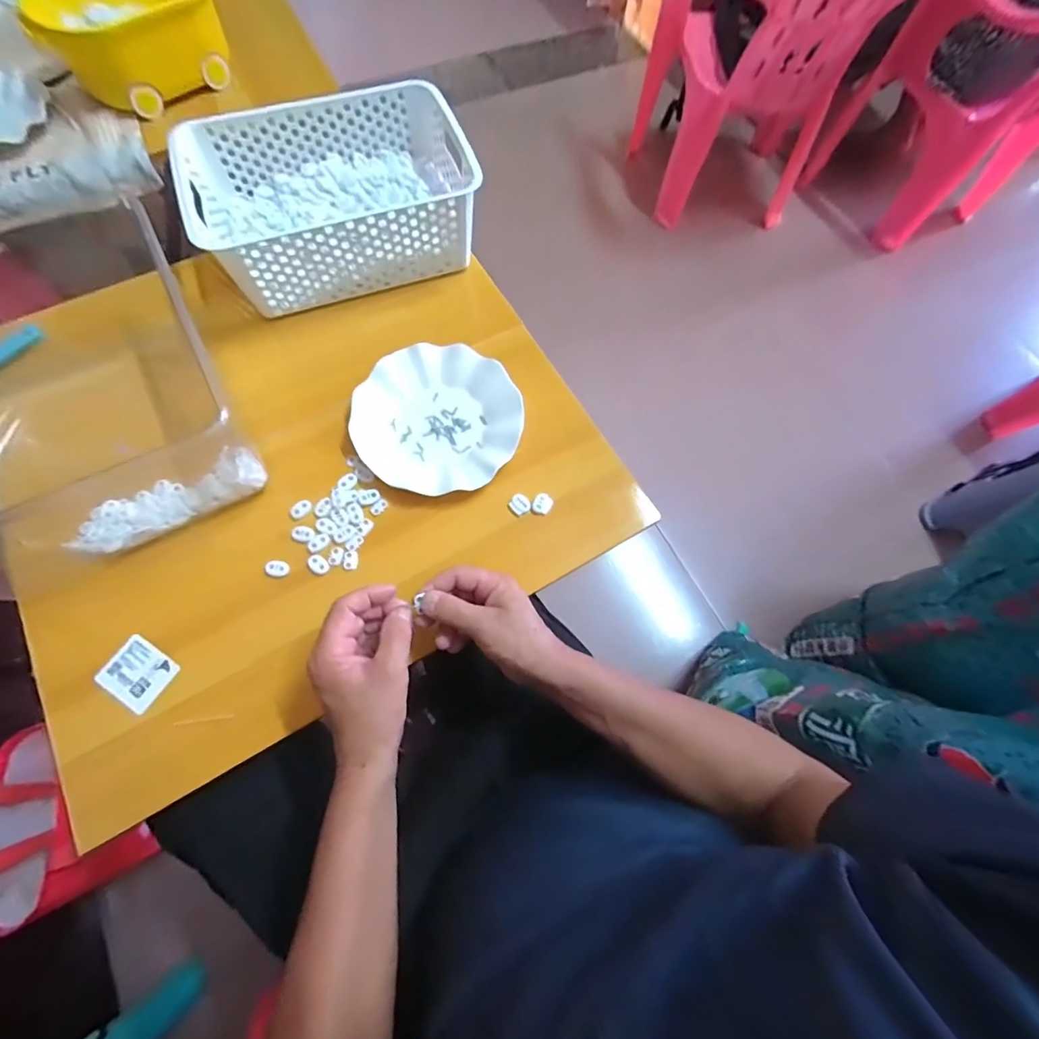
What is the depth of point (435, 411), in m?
0.51
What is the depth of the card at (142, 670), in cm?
43.2
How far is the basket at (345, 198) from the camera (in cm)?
56.9
